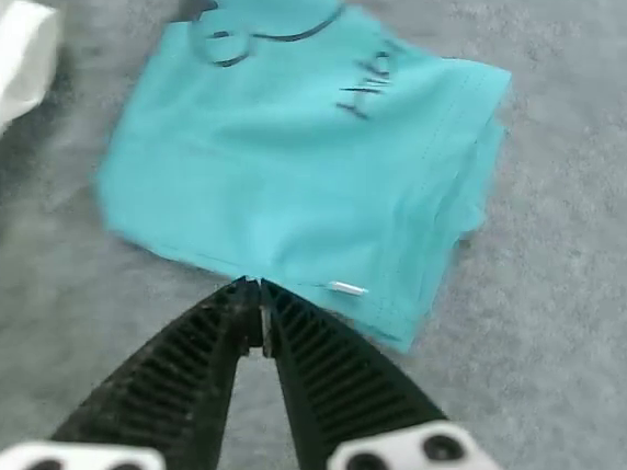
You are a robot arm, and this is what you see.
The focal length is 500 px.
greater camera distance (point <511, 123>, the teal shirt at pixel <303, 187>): point <511, 123>
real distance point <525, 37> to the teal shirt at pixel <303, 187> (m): 0.18
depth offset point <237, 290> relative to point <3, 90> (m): -0.05
